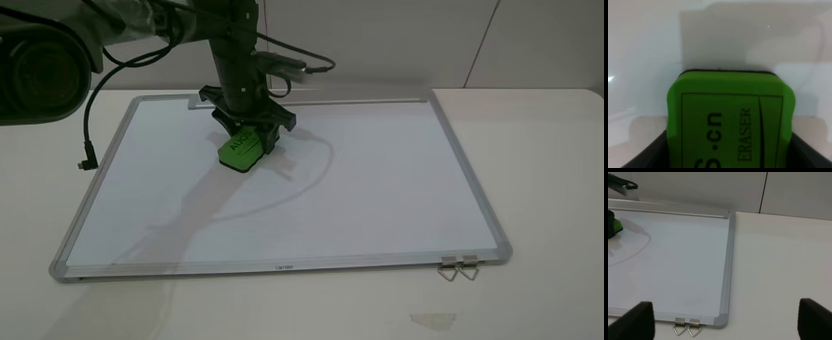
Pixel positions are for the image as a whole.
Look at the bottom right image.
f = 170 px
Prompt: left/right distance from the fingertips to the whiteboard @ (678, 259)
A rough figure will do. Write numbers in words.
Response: Left by one hundred nine millimetres.

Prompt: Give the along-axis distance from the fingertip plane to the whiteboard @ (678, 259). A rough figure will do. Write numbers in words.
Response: Three hundred thirty-seven millimetres.

